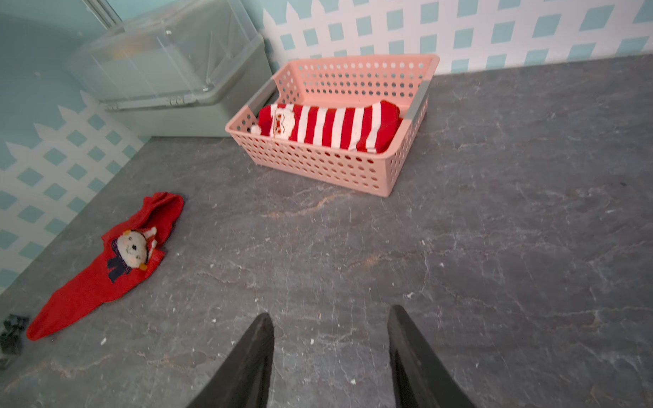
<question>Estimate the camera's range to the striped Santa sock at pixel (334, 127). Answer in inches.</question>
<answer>Around 14.8 inches</answer>
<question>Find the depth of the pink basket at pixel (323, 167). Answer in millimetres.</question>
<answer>Around 345 millimetres</answer>
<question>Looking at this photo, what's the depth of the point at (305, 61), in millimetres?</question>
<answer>Around 471 millimetres</answer>
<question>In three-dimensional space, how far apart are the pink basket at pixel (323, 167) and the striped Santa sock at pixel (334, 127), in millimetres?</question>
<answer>Around 74 millimetres</answer>
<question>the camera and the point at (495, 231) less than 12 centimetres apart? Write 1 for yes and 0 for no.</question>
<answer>0</answer>
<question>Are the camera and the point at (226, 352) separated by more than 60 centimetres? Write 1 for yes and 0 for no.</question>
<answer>0</answer>
